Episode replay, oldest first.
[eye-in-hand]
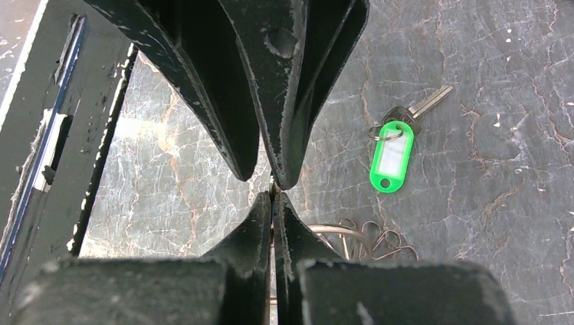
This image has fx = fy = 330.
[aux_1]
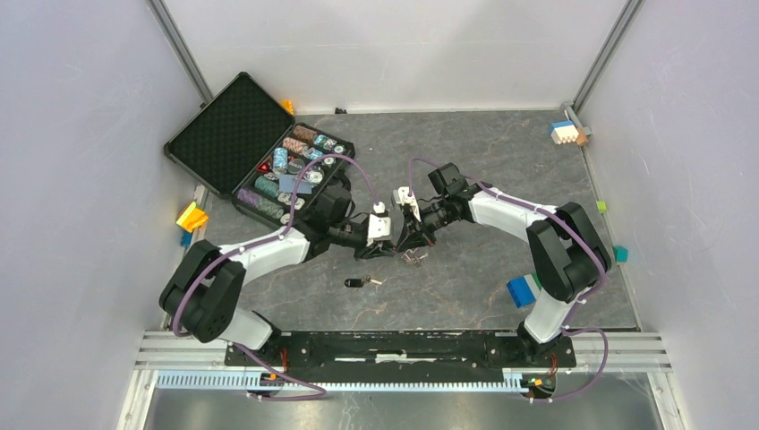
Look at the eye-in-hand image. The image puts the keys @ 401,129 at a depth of 219 mm.
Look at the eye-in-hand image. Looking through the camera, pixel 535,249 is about 195 mm away.
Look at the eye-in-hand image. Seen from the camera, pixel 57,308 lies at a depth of 31 mm.
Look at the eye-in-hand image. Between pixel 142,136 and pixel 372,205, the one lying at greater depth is pixel 142,136.
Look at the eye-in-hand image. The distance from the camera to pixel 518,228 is 199 mm.
